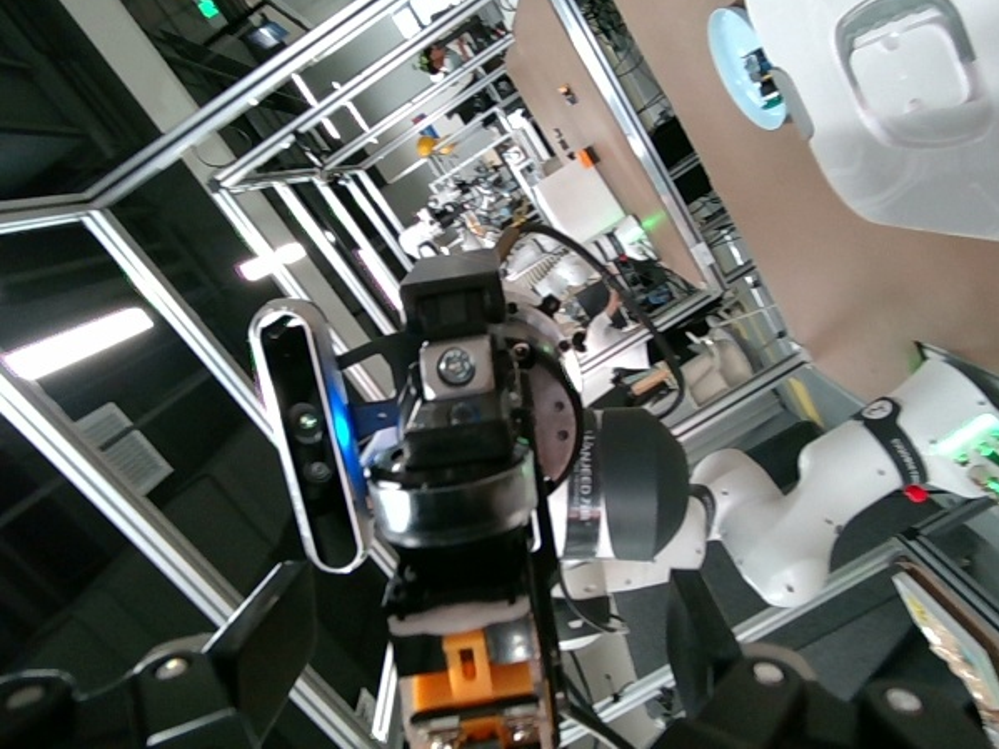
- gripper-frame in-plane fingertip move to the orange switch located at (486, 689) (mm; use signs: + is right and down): [-8, 81]
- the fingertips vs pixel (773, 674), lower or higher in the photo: higher
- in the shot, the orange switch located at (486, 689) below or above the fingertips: below
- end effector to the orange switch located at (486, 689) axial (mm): 76
